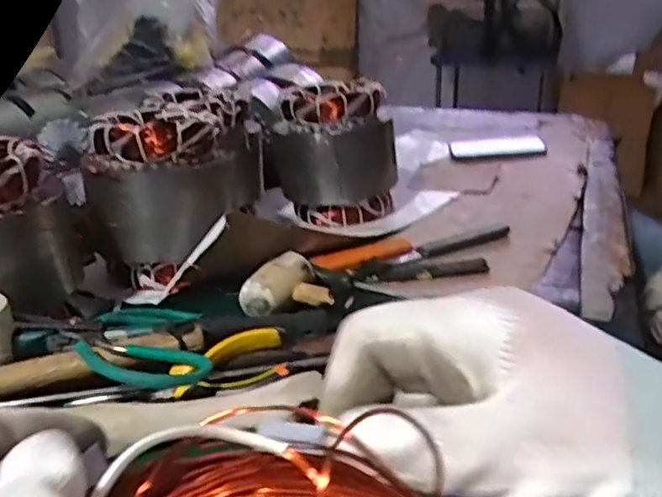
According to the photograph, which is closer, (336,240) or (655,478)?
(655,478)

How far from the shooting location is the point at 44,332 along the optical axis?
0.505 meters

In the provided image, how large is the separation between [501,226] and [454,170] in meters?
0.240

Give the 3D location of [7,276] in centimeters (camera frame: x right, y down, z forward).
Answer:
(-26.8, 2.3, 54.4)

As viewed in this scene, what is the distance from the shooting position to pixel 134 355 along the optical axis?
0.485 m

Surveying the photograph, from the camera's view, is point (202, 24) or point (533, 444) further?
point (202, 24)

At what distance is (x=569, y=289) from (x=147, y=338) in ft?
1.298

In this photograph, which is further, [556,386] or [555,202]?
[555,202]

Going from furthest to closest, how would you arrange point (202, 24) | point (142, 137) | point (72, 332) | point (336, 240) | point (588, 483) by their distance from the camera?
point (202, 24), point (336, 240), point (142, 137), point (72, 332), point (588, 483)

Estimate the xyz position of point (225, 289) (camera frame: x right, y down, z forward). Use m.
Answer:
(-0.103, 0.040, 0.639)

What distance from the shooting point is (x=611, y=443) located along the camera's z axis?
173 mm

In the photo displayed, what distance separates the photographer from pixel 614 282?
0.664 m

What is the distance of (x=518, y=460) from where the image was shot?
0.174 meters

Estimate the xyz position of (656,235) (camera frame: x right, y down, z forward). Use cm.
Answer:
(56.9, -2.3, 114.7)

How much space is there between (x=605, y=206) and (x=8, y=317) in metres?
0.712

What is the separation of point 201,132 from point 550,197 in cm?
48.8

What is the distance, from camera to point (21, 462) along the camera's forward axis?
15.5 centimetres

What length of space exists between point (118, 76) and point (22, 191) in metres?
0.541

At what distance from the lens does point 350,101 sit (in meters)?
0.800

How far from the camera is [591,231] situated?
797 mm

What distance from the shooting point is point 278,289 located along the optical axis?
0.579 metres

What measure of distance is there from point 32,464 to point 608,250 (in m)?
0.679

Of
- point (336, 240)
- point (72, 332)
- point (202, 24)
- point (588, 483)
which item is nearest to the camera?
point (588, 483)
